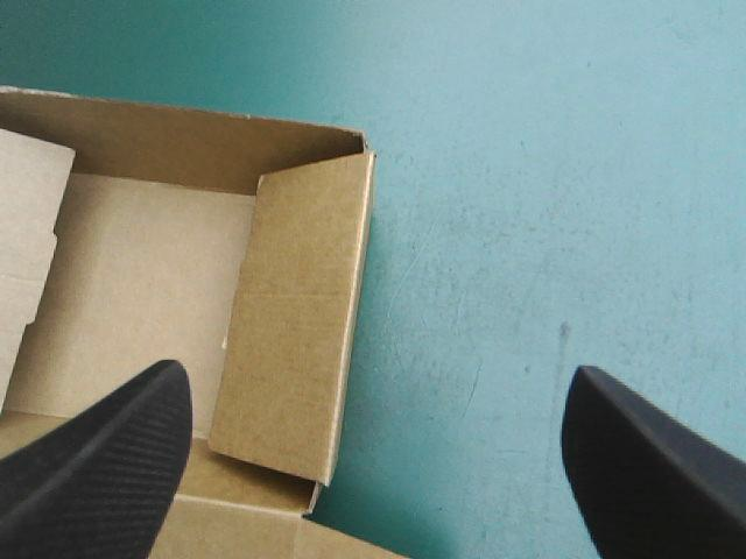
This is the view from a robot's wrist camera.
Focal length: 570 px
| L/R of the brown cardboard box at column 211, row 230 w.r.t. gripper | left |
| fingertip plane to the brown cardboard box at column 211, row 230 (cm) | 30.4 |
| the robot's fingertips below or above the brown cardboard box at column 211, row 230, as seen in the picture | below |
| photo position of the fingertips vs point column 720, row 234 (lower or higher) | lower |
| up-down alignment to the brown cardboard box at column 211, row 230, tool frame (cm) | down by 6.3 |
